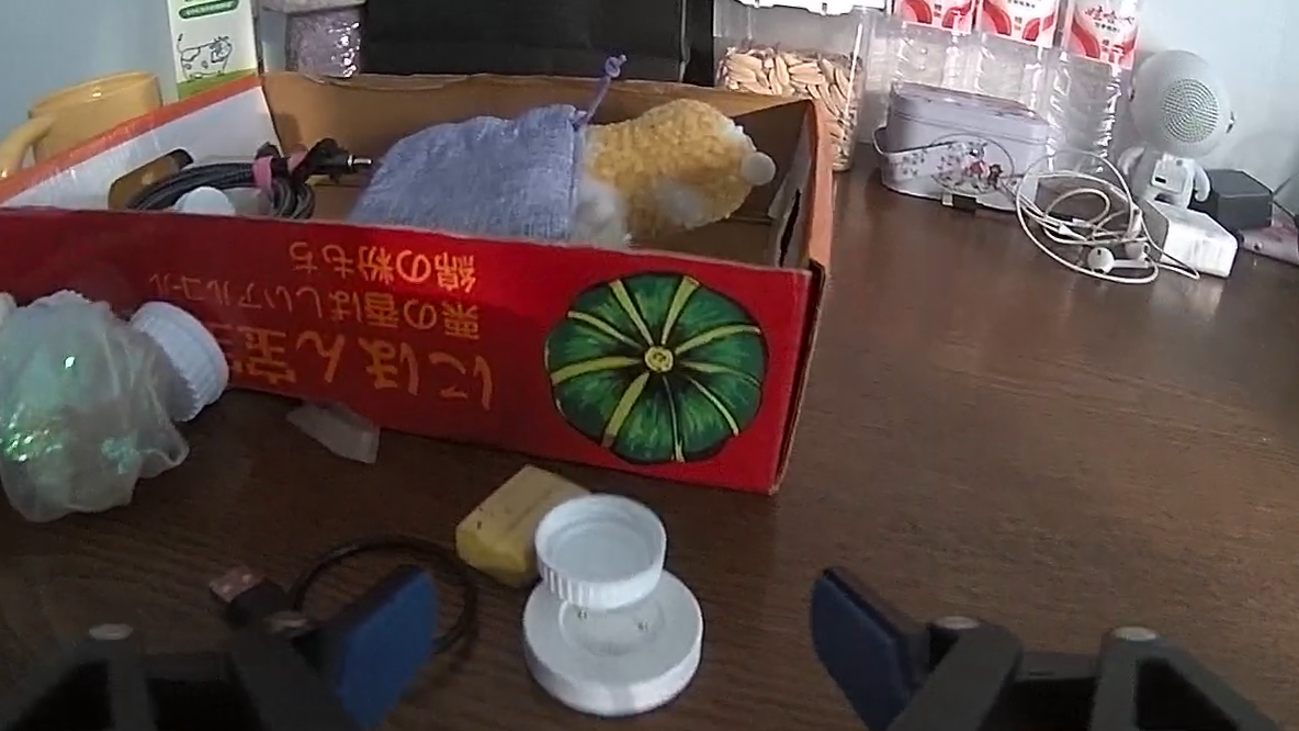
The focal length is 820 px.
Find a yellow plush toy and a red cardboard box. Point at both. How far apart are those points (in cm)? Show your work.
Yellow plush toy: at (676, 168), depth ≈ 32.2 cm
Red cardboard box: at (664, 361), depth ≈ 21.5 cm
Offset in the image plane ≈ 8.3 cm
Depth offset = 32.2 - 21.5 = 10.7 cm
Total distance = √(offset in the image plane² + depth offset²) = √(8.3² + 10.7²) = 13.5 cm
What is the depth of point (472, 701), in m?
0.169
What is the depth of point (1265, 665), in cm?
17.0
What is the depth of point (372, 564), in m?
0.202
